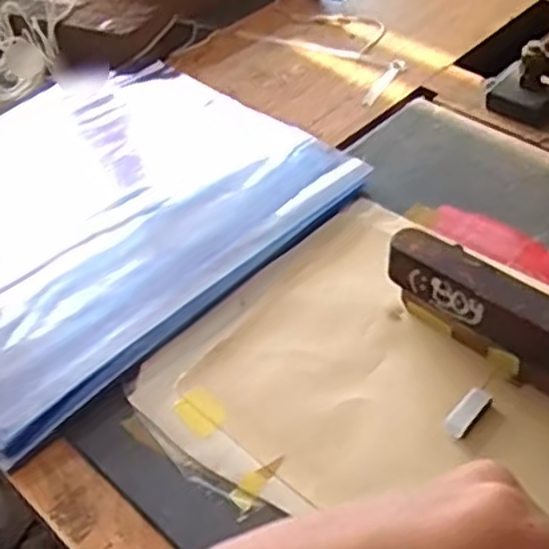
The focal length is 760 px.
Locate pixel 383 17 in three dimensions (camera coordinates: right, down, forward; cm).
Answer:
(11.0, -26.1, 75.8)

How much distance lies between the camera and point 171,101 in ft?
2.371

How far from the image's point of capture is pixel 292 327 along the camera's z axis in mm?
473

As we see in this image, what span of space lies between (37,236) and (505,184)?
1.496ft

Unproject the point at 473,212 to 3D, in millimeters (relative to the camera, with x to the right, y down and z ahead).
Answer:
(143, -44, 540)

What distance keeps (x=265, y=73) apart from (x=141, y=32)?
12.5 cm

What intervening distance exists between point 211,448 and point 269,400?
0.139 ft

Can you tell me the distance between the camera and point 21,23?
0.750 metres

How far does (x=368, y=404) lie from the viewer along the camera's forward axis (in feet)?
1.415

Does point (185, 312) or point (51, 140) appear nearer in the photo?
point (185, 312)

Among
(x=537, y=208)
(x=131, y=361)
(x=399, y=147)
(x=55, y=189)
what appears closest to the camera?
(x=131, y=361)

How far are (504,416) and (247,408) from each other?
14.2 centimetres

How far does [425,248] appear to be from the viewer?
43.5 centimetres

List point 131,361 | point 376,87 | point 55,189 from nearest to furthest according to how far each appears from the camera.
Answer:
point 131,361 < point 376,87 < point 55,189

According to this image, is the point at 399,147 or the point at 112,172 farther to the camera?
the point at 112,172

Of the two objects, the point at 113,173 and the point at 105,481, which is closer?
the point at 105,481

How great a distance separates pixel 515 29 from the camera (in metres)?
0.726

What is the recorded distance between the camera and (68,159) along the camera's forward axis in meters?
0.734

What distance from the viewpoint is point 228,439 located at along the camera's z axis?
16.62 inches

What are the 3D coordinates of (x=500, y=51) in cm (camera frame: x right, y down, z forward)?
(21.8, -21.6, 71.7)

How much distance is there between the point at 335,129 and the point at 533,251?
0.203 metres

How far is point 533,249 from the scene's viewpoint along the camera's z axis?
51.5 centimetres

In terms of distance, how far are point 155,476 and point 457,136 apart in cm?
36.1
